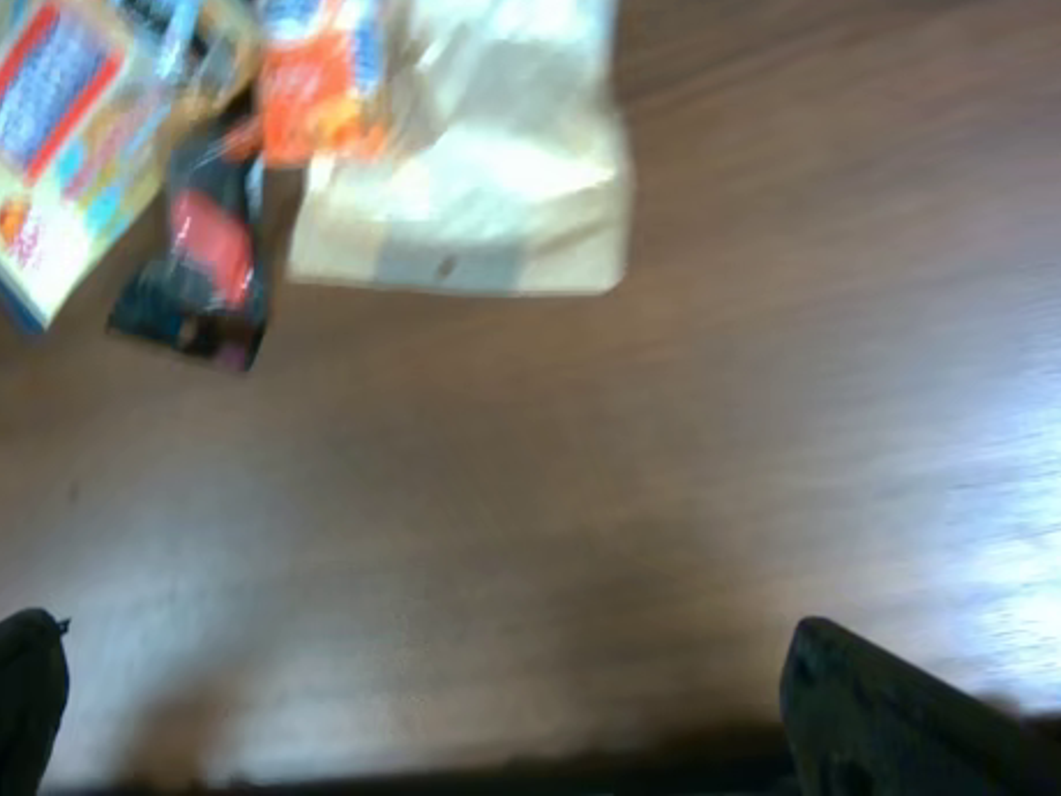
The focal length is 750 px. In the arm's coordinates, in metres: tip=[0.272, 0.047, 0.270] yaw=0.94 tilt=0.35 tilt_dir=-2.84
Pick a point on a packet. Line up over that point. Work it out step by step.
Packet: pixel (114, 49)
Going straight down, the gripper lands at: (591, 327)
Error right in the picture ≈ -0.227 m
Error up in the picture ≈ 0.130 m
Picture right, in the arm's axes = (cos(yaw), sin(yaw)) = (cos(0.94), sin(0.94)) = (0.590, 0.808)
Picture up, in the arm's axes = (-sin(yaw), cos(yaw)) = (-0.808, 0.590)
Move = error right × picture right + error up × picture up = -0.227 × (0.590, 0.808) + 0.130 × (-0.808, 0.590) = (-0.239, -0.107) m
Target = tip + move = (0.272, 0.047) + (-0.239, -0.107) = (0.033, -0.060) m
Distance to move = √((-0.239)² + (-0.107)²) = 0.262 m
Lined up to begin with (within 0.02 m)? 0.262 ≥ 0.02, so no
